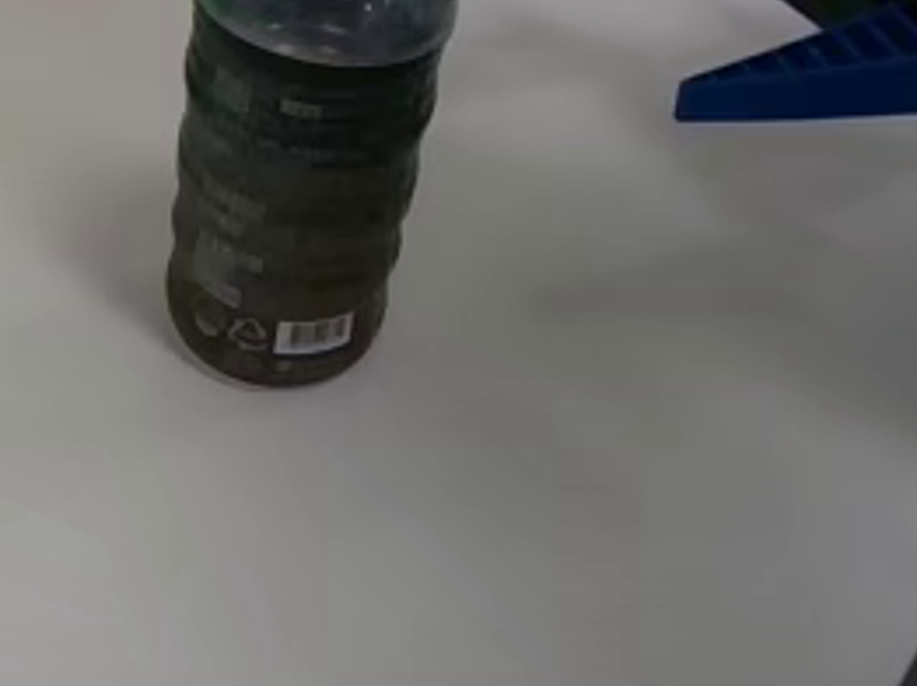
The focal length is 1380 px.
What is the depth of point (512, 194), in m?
0.492
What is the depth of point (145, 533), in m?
0.374
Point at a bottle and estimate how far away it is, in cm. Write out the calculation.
Pixel: (323, 1)
Opposite edges: (195, 36), (439, 56)
Size in the image = sqrt((439 - 195)**2 + (56 - 36)**2) = 245 px
Actual size ~ 6.1 cm
Depth = focal length * actual size / size in the image = 1380 * 6.1 / 245 = 34.4 cm
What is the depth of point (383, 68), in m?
0.331
